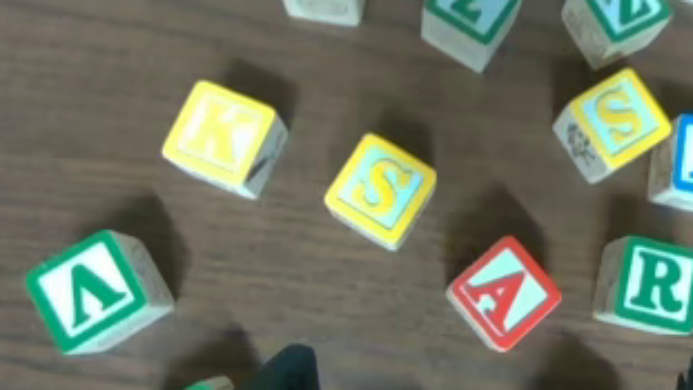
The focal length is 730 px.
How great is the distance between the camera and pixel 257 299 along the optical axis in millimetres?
285

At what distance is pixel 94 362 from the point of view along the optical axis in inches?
11.24

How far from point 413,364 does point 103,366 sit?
11.0 cm

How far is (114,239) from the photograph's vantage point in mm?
262

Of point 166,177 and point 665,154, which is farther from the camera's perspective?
point 166,177

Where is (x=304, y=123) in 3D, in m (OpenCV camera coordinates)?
(-0.015, -0.029, 0.295)

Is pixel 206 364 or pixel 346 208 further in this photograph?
pixel 206 364

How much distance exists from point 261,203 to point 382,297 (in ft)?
0.19

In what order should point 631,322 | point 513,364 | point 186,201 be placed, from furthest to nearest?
point 186,201, point 513,364, point 631,322

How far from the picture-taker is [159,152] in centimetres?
29.7

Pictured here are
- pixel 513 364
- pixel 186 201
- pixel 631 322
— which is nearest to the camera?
pixel 631 322

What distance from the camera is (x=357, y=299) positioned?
0.923ft

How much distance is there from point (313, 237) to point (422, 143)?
0.06m

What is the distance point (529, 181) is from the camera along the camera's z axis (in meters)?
0.28

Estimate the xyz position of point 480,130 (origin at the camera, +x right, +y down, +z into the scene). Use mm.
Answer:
(54, -26, 289)

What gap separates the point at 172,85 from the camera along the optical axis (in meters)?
0.30

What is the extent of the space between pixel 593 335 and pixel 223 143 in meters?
0.15

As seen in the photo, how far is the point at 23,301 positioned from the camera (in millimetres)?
291

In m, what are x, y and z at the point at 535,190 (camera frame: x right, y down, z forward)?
(0.076, -0.001, 0.283)

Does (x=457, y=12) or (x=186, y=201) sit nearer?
(x=457, y=12)

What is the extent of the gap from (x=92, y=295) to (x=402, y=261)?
0.344ft

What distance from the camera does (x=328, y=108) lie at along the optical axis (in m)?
0.29

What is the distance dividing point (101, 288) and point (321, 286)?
0.07 meters
